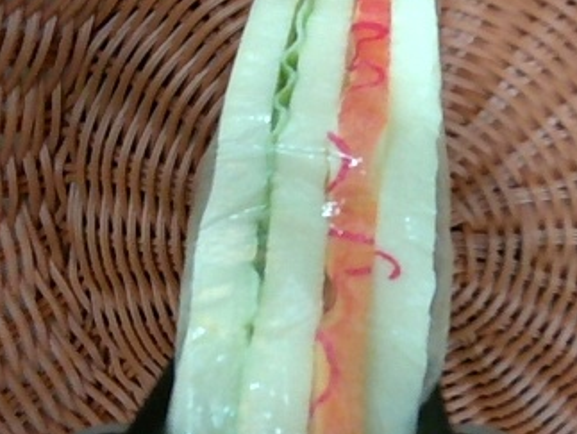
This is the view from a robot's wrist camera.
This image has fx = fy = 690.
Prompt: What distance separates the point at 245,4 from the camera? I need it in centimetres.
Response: 20.5 centimetres

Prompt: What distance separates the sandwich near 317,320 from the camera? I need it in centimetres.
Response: 13.3 centimetres

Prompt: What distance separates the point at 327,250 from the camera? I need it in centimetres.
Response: 13.9 centimetres

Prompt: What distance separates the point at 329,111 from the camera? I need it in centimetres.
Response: 15.4 centimetres

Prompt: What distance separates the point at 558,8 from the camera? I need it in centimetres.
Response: 18.9 centimetres

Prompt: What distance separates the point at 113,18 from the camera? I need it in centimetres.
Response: 21.4 centimetres

